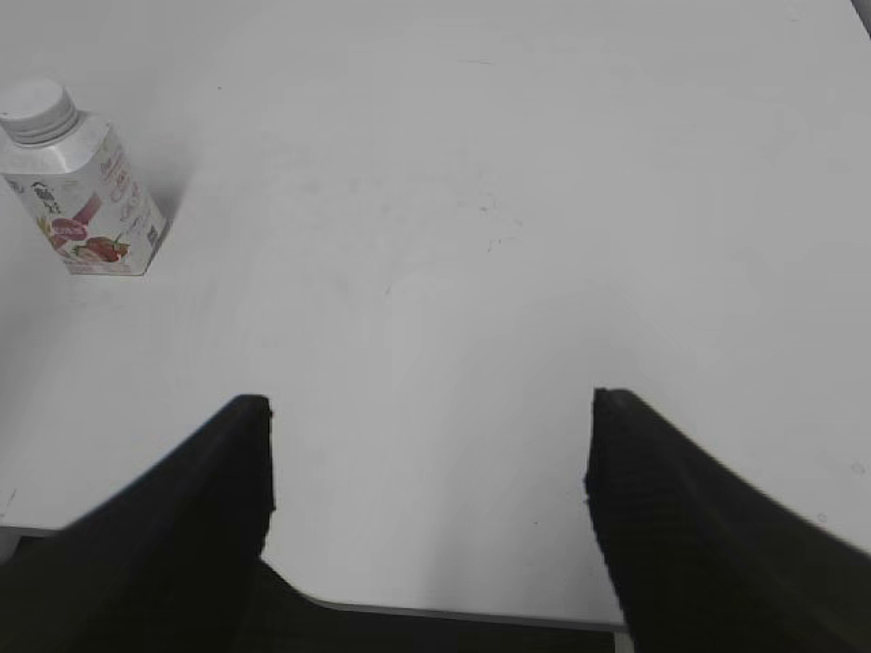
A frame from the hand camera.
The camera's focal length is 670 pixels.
Input: Say whether the arm needs to shift left or right to align with the cap.
Output: Left
Input: How far forward must the end effector still travel before its fingertips draw level with the bottle, in millimeters?
Output: Approximately 287 mm
Input: So is the bottle left of the fingers, or right of them?
Output: Left
Input: Give the up/down error between the gripper's forward axis and the cap, measured in the wrist camera view. Measure in millimeters.
Output: 16 mm up
Input: After going 590 mm forward, am I still short of the cap?
Output: Nope
